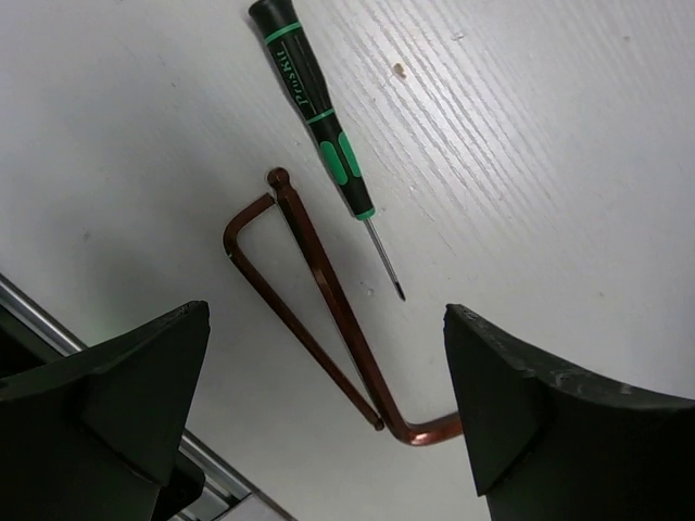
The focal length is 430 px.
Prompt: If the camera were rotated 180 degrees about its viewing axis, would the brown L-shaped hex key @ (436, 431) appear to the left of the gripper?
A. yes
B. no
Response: A

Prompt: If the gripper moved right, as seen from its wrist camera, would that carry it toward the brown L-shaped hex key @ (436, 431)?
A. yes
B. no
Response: A

